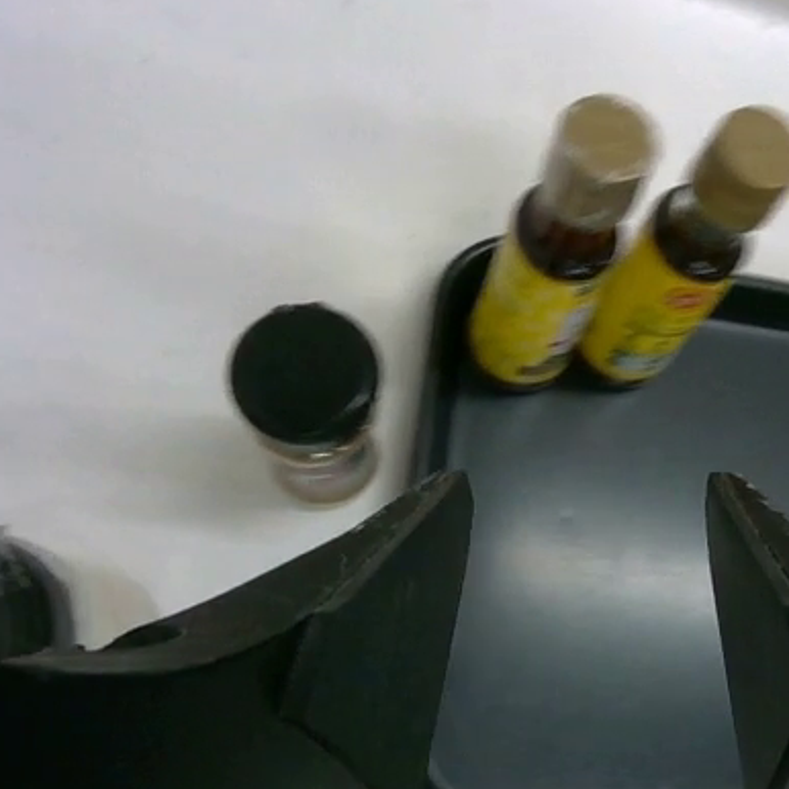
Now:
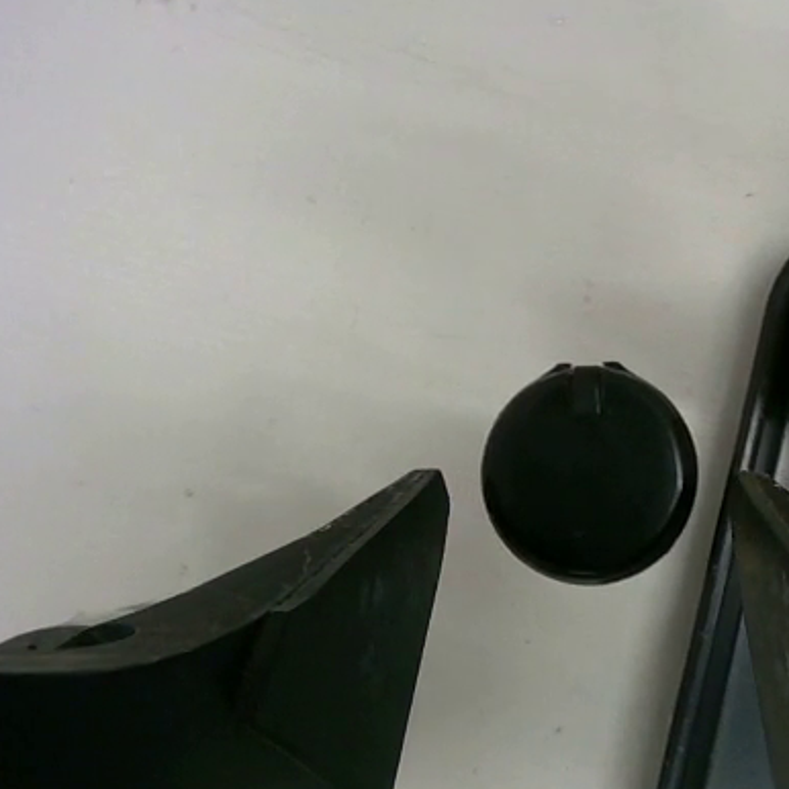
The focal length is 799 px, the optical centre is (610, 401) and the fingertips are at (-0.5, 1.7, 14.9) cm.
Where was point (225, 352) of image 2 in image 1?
out of view
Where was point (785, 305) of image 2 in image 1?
[446, 307]
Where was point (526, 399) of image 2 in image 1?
[264, 322]
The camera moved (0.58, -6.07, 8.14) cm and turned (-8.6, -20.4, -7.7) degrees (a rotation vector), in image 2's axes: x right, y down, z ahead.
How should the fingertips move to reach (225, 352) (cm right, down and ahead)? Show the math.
Same point in image 1: out of view, so can't triangulate
Estimated depth ≈ 26.2 cm
Right of the camera = (x - centre x) × depth / focal length = (225 - 610) × 26.2 / 799 = -12.6 cm
Down from the camera = (y - centre y) × depth / focal length = (352 - 401) × 26.2 / 799 = -1.6 cm
From the fingertips = (right, down, depth) - fingertips = (-12.6, -1.6, 26.2) - (-0.5, 1.7, 14.9) = (-12.1, -3.3, 11.3) cm
Between the fingers? no
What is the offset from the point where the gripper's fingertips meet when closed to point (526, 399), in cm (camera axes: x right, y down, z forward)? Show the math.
Same point in image 1: (264, 322)
Lens distortion: small
With the camera's turn undone = (264, 322) rotated by (8.6, 20.4, 7.7) degrees = (583, 184)
Disparity in y = 184 - 399 = -215 px
Pixels from centre = 184 - 401 = -217 px
Depth = (focal length × move down - pixels from centre × move ahead) / disparity = (799 × (-6.07) - (-217) × 8.14) / (-215) = (-4849.93 - (-1766.38)) / (-215) = -3083.55 / (-215) = 14.3 cm
Right of the camera = (x - centre x) × depth / focal length = (526 - 610) × 14.3 / 799 = -1.5 cm
Down from the camera = (y - centre y) × depth / focal length = (399 - 401) × 14.3 / 799 = 0.0 cm
From the fingertips = (right, down, depth) - fingertips = (-1.5, 0.0, 14.3) - (-0.5, 1.7, 14.9) = (-1.0, -1.7, -0.6) cm
Between the fingers? maybe
